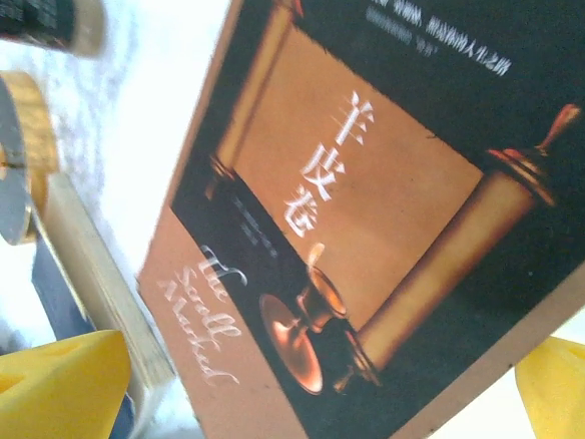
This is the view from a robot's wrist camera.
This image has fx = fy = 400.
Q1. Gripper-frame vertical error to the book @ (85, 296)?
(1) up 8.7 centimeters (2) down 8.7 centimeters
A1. 2

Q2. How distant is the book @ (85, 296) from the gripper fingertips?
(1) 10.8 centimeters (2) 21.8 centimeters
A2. 2

